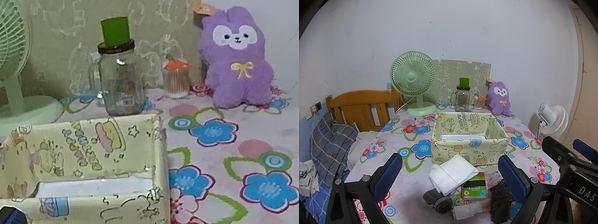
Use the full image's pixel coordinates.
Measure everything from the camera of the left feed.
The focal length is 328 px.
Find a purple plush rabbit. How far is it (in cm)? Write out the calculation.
Location: (236, 56)
Endpoints: (205, 64), (265, 52)
Apparent size = √((265 − 205)² + (64 − 52)²) = 61 px
Actual size ≈ 12.4 cm
Depth = focal length × actual size ÷ apparent size = 328 × 12.4 ÷ 61 = 66.7 cm
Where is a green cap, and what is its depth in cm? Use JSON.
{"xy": [117, 32], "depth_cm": 58.0}
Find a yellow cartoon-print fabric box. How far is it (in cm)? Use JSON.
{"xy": [80, 216], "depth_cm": 27.3}
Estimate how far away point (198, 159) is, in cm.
47.5
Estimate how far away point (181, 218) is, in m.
0.37
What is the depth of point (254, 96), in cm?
60.9
